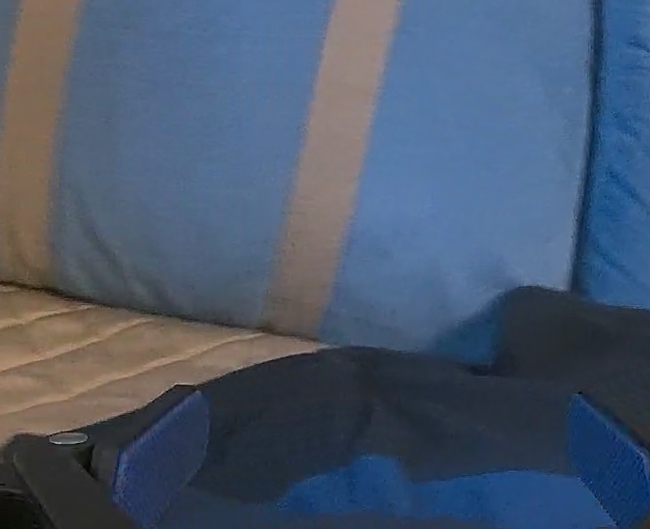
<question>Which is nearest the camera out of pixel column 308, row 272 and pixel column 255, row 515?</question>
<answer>Going with pixel column 255, row 515.</answer>
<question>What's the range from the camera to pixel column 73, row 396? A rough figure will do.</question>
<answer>Looks like 43 cm.</answer>
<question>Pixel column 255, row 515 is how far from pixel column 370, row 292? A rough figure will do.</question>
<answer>Straight line: 20 cm.</answer>
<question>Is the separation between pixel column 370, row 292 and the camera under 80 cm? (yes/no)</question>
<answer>Yes</answer>
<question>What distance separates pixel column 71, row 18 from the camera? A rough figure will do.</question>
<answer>It's roughly 42 cm from the lens.</answer>
